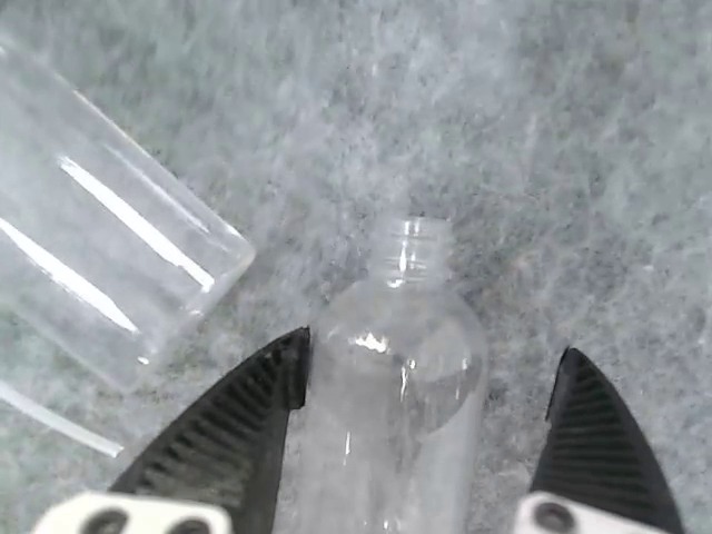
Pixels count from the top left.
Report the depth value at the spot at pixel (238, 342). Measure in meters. 0.149 m.
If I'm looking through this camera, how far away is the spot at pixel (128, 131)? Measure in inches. Roughly 5.4 in.
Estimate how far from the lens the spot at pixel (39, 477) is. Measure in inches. Close to 5.8 in.
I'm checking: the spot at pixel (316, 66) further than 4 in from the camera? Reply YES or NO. YES.
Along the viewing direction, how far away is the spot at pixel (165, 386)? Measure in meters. The spot at pixel (165, 386) sits about 0.148 m away.
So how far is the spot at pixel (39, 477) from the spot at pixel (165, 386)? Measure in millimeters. Roughly 45 mm in a straight line.
